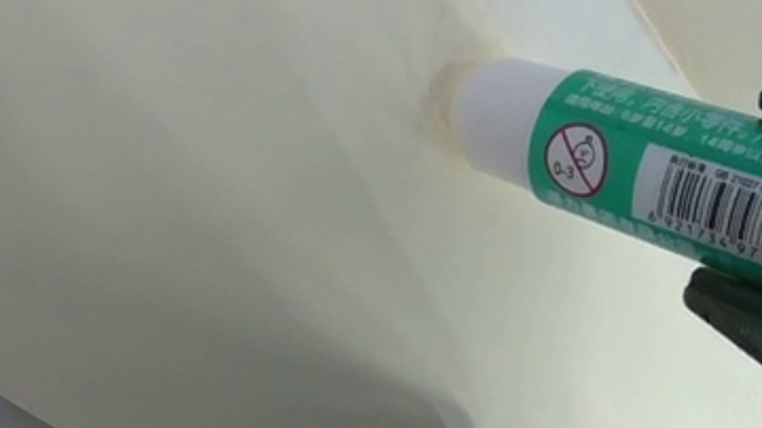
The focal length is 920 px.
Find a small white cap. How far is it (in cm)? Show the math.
Position in the image: (506, 85)
Edge pixels: (481, 171), (519, 61)
Size in the image = sqrt((519 - 481)^2 + (171 - 61)^2) = 116 px
Actual size ≈ 1.6 cm
Distance = focal length * actual size / size in the image = 920 * 1.6 / 116 = 12.7 cm
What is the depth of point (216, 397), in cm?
12.7
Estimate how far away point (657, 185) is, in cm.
10.8
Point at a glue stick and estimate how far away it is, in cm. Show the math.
Position in the image: (731, 189)
Edge pixels: (714, 265), (761, 122)
Size in the image = sqrt((761 - 714)^2 + (265 - 122)^2) = 151 px
Actual size ≈ 1.7 cm
Distance = focal length * actual size / size in the image = 920 * 1.7 / 151 = 10.4 cm
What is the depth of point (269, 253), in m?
0.128
